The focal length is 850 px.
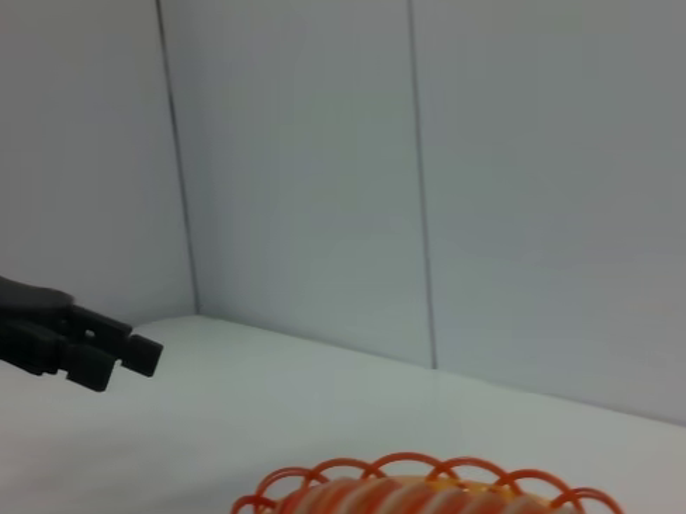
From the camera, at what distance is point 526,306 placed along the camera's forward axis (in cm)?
62.9

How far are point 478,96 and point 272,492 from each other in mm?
315

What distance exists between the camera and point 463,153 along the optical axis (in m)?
0.644

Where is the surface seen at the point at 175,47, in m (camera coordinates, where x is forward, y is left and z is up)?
(0.942, 0.185, 0.231)

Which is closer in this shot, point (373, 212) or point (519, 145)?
point (519, 145)

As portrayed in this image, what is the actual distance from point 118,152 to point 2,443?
416 millimetres

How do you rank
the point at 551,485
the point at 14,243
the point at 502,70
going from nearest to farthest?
the point at 551,485 → the point at 502,70 → the point at 14,243

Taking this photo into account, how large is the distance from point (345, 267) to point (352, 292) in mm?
24

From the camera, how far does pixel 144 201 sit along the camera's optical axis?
3.232 feet

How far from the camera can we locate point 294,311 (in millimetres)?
869

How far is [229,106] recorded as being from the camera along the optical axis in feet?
2.902

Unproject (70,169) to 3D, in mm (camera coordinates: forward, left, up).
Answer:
(927, 297, 96)

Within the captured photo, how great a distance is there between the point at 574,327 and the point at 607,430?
0.248 ft

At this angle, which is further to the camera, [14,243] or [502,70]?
[14,243]

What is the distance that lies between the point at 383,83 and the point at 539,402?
11.02 inches

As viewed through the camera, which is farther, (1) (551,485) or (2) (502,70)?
(2) (502,70)

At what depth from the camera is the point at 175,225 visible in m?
1.013

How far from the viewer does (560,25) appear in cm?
55.9

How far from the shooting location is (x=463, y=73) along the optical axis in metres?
0.628

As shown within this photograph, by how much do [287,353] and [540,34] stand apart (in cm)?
38.7

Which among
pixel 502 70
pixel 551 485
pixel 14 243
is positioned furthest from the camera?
pixel 14 243

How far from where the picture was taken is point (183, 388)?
72.9 cm

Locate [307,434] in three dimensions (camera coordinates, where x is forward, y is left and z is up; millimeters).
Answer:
(597, 25, -126)
